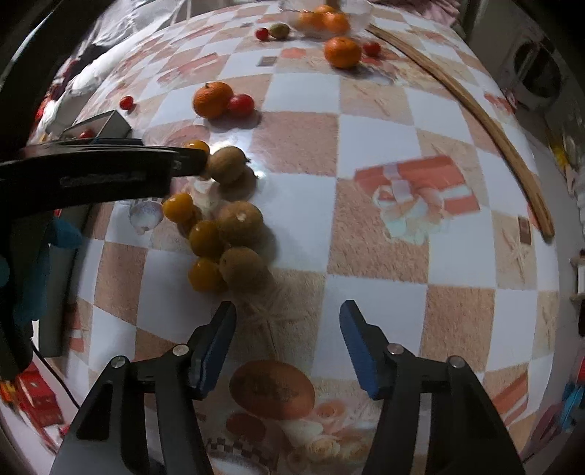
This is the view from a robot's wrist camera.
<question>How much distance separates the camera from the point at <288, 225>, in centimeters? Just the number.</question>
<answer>14</answer>
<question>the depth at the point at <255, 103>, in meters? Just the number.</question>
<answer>0.17</answer>
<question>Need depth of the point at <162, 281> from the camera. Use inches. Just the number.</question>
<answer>6</answer>
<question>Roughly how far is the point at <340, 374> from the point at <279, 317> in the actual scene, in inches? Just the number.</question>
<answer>2</answer>
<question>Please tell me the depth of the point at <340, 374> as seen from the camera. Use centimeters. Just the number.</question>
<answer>11</answer>
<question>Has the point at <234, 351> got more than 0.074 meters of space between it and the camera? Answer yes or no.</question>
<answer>yes</answer>
